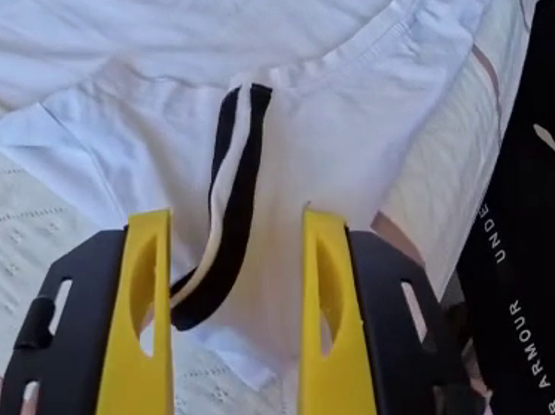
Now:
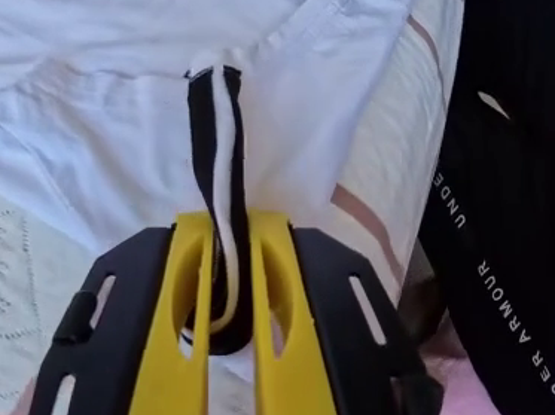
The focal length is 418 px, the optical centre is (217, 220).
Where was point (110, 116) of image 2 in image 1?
[170, 125]
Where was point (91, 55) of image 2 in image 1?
[154, 59]
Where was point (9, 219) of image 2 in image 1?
[60, 216]
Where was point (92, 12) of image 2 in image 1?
[159, 13]
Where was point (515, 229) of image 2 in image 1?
[552, 272]
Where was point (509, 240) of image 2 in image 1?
[544, 282]
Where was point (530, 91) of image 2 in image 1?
out of view
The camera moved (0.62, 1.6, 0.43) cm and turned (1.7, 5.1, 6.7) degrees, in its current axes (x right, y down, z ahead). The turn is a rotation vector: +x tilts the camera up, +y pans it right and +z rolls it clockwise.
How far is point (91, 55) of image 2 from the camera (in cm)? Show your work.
Same point in image 1: (154, 59)
Lens distortion: too large to triangulate
Depth by eye: about 25.4 cm
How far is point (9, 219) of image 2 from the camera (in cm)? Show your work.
Same point in image 1: (60, 216)
Lens distortion: too large to triangulate
Depth by eye: about 21.1 cm
